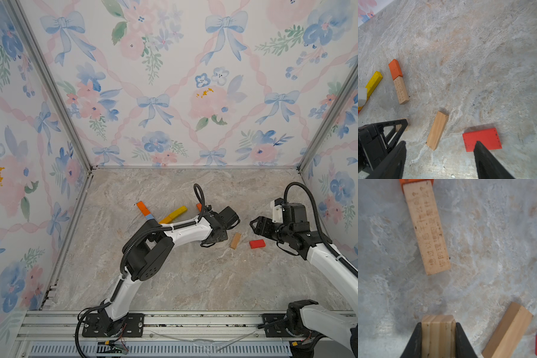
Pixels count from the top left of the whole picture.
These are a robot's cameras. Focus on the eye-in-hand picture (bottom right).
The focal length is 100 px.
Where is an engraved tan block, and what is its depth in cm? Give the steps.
Location: (428, 227)
Opposite edges: (414, 230), (441, 223)
Span in pixels = √((441 − 414)² + (230 − 223)²) = 28 px
True span ≈ 2.4 cm
Depth = focal length × true span ÷ span in pixels = 100 × 2.4 ÷ 28 = 8.6 cm
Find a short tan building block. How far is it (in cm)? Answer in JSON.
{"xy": [438, 335], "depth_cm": 8.4}
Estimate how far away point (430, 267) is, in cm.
9.2
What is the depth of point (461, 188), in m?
0.107
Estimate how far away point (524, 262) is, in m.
0.132
